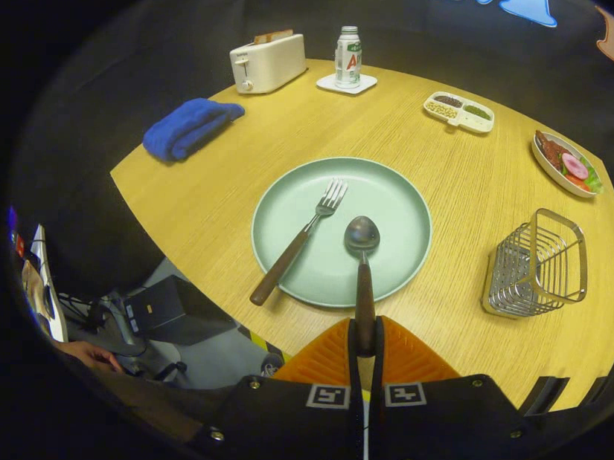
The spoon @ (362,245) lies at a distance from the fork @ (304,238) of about 62 mm.
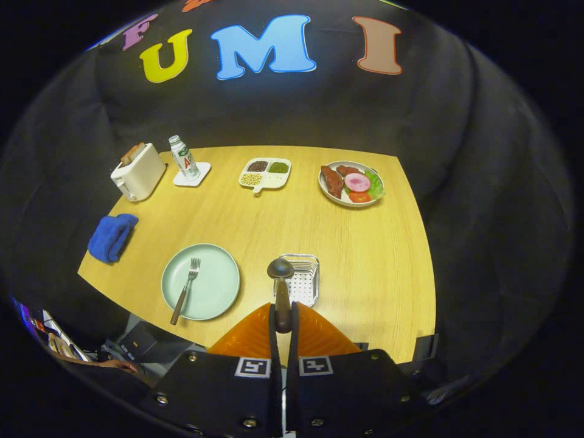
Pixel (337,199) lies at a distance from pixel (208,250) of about 357 mm.
